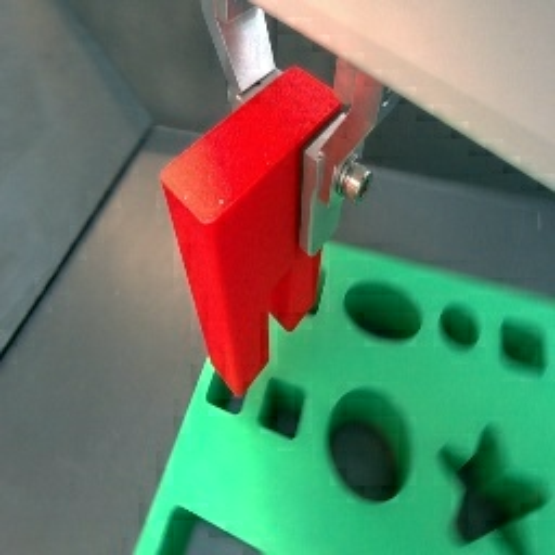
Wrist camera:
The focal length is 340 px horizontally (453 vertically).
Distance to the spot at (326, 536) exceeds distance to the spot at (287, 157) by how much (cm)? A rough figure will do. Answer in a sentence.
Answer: With the spot at (287, 157) set to zero depth, the spot at (326, 536) sits at 8 cm.
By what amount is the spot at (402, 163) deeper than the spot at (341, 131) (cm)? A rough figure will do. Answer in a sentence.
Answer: The spot at (402, 163) sits deeper in the scene than the spot at (341, 131), by 26 cm.
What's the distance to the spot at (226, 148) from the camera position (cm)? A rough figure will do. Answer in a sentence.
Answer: The estimated depth of the spot at (226, 148) from the camera is 11 cm.
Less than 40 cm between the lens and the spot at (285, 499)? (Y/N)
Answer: Y
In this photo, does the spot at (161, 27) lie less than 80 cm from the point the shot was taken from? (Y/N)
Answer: Y
